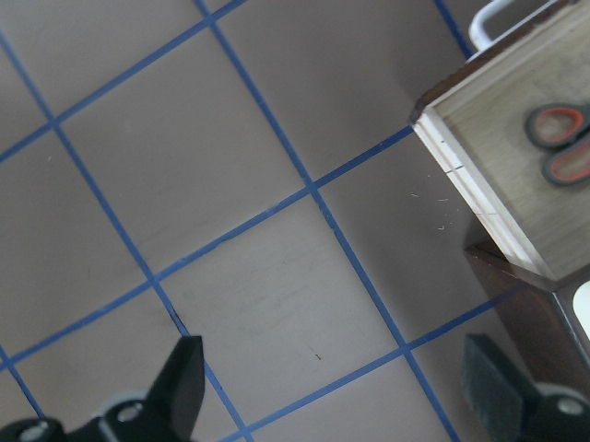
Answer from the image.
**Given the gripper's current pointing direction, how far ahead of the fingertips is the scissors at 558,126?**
251 millimeters

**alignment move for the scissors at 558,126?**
231 millimeters to the right, then 121 millimeters up

